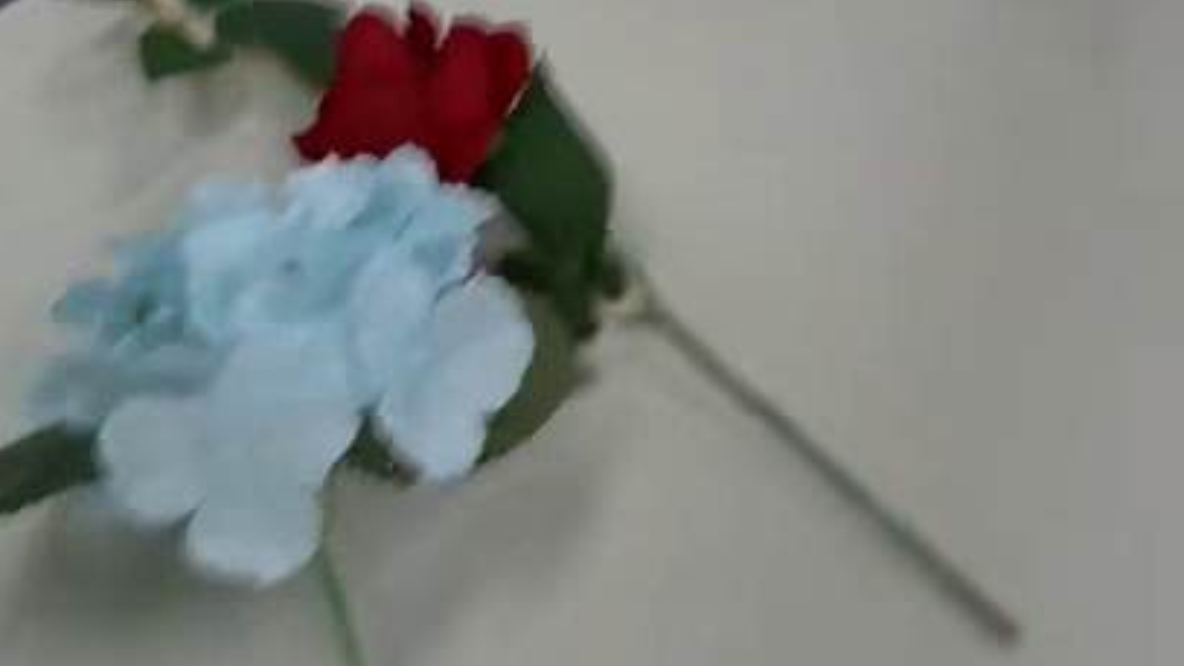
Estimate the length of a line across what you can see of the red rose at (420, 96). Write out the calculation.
Real size ~ 6.0 cm
Edge pixels: (334, 73), (505, 120)
Size in pixels = sqrt((505 - 334)**2 + (120 - 73)**2) = 177 px
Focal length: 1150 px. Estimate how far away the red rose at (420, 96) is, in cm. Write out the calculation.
Depth = focal length * real size / size in pixels = 1150 * 6.0 / 177 = 39.0 cm
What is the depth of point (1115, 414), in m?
0.441
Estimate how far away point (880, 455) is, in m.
0.417
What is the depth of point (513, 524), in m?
0.385
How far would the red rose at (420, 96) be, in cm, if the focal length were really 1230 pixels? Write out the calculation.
Depth = focal length * real size / size in pixels = 1230 * 6.0 / 177 = 41.7 cm
